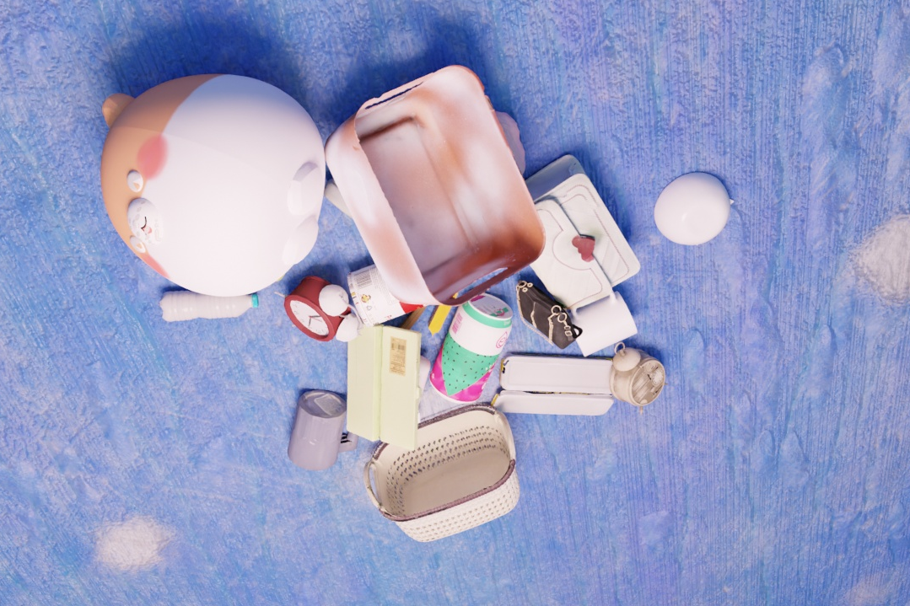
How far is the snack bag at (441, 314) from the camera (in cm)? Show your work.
Endpoints: (453, 294), (434, 334)
Real span ~ 6.8 cm
Apparent span = sqrt((453 - 434)**2 + (334 - 294)**2) = 44 px
Focal length ~ 770 px
Distance = focal length * real span / apparent span = 770 * 6.8 / 44 = 119.0 cm
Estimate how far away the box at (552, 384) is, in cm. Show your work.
Endpoints: (493, 397), (613, 401)
Real span ~ 20.3 cm
Apparent span = sqrt((613 - 493)**2 + (401 - 397)**2) = 120 px
Distance = focal length * real span / apparent span = 770 * 20.3 / 120 = 130.3 cm
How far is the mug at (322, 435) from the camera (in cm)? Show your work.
Endpoints: (322, 389), (322, 470)
Real span ~ 13.2 cm
Apparent span = 470 - 389 = 81 px
Distance = focal length * real span / apparent span = 770 * 13.2 / 81 = 125.5 cm
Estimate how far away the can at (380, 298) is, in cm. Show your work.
Endpoints: (365, 325), (419, 305)
Real span ~ 8.4 cm
Apparent span = sqrt((419 - 365)**2 + (325 - 305)**2) = 58 px
Distance = focal length * real span / apparent span = 770 * 8.4 / 58 = 111.5 cm
